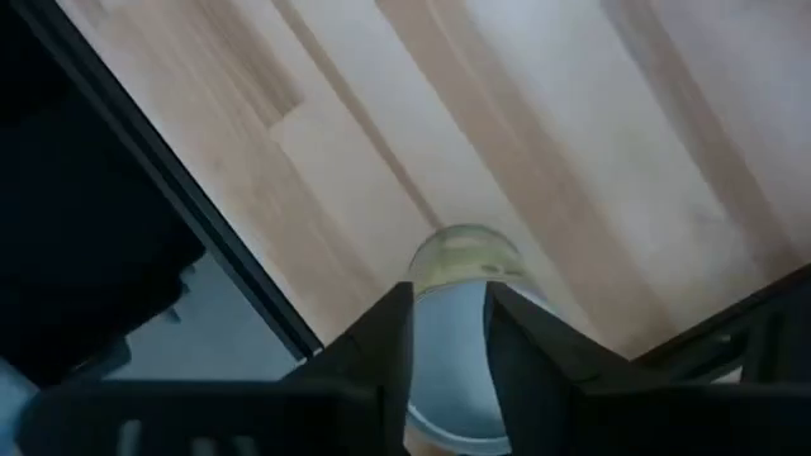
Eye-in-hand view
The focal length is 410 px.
Distance between end-effector fingertips and the can @ (451, 403)? Reply in plain English.
54 mm.

